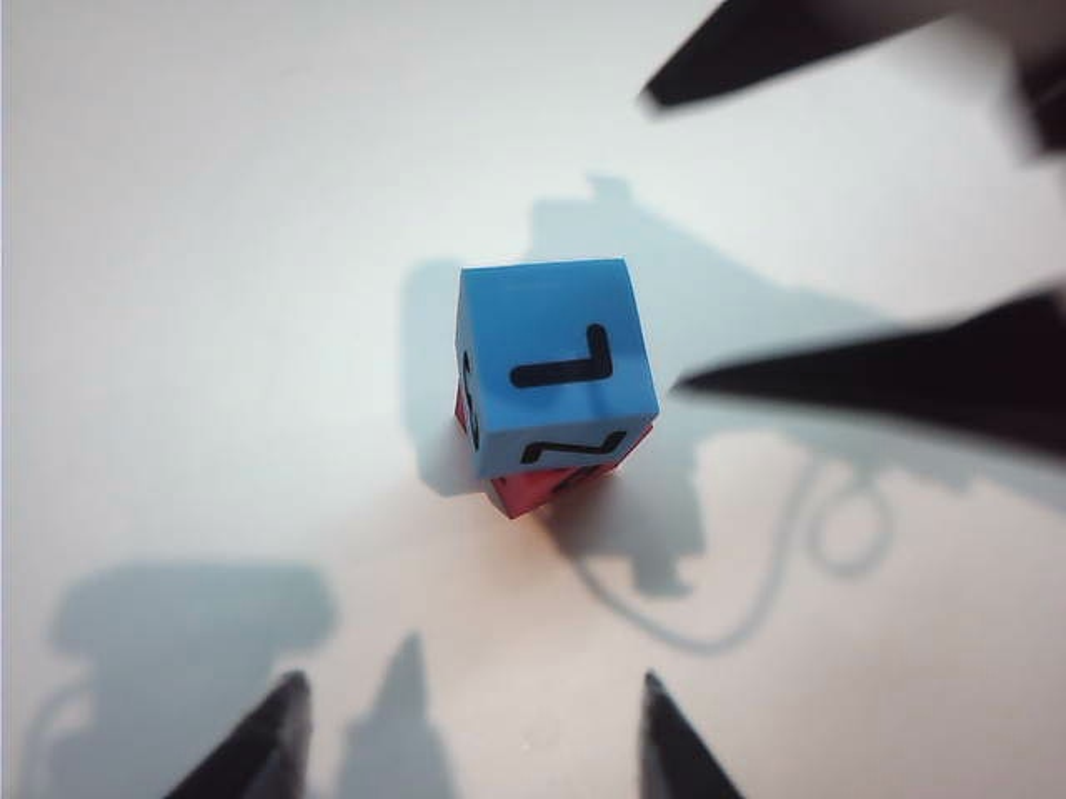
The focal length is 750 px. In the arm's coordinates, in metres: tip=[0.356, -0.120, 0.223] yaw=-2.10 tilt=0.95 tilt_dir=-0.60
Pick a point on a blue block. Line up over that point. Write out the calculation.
Blue block: pixel (557, 390)
Where the gripper would land: (457, 737)
Offset right in the picture ≈ 0.021 m
Offset up in the picture ≈ 0.087 m
Picture right, in the arm's axes = (cos(yaw), sin(yaw)) = (cos(-2.10), sin(-2.10)) = (-0.505, -0.863)
Picture up, in the arm's axes = (-sin(yaw), cos(yaw)) = (0.863, -0.505)
Move = offset right × picture right + offset up × picture up = 0.021 × (-0.505, -0.863) + 0.087 × (0.863, -0.505) = (0.064, -0.062) m
Target = tip + move = (0.356, -0.120) + (0.064, -0.062) = (0.420, -0.182) m
Distance to move = √(0.064² + (-0.062)²) = 0.089 m
Lined up before moving (within 0.02 m)? 0.089 ≥ 0.02, so no
